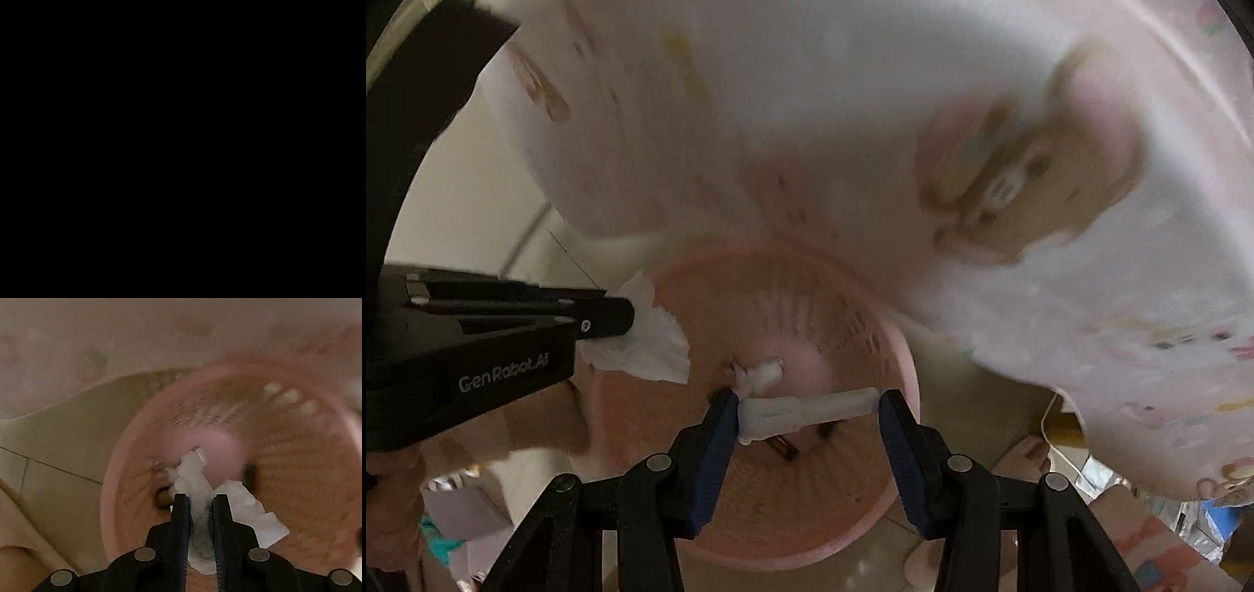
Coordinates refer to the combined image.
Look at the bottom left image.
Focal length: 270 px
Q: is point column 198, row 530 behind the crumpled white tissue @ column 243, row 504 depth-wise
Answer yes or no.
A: no
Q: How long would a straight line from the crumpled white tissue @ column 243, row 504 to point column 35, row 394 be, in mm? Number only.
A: 164
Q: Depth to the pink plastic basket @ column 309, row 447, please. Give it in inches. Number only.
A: 10.6
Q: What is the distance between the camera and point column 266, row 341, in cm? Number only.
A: 13.1
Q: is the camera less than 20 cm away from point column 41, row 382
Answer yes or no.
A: yes
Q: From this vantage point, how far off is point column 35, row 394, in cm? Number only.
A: 17.7
